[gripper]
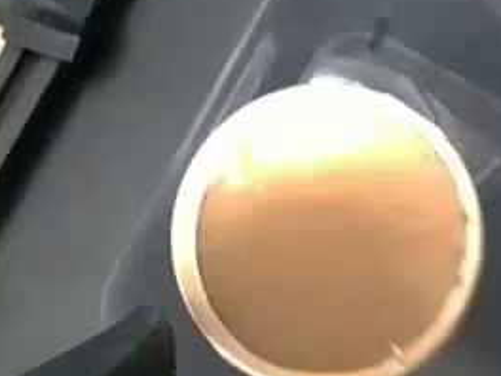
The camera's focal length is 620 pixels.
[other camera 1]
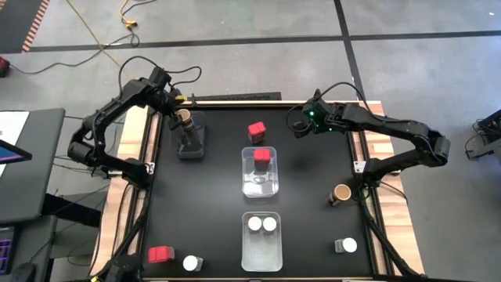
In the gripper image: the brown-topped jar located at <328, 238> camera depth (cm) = 11.6
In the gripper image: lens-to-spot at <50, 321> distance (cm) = 23.9
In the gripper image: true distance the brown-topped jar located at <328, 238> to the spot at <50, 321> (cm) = 15.8
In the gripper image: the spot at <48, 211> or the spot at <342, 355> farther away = spot at <48, 211>
